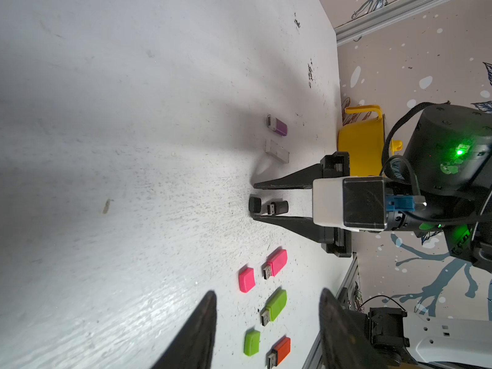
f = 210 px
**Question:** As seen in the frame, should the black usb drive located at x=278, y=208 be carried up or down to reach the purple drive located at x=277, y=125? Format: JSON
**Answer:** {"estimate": "up"}

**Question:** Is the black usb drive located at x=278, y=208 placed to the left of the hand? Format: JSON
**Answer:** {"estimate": false}

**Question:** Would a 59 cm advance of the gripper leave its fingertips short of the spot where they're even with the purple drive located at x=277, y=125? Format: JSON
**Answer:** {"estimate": false}

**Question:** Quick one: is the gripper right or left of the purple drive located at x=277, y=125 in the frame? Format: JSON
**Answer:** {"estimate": "left"}

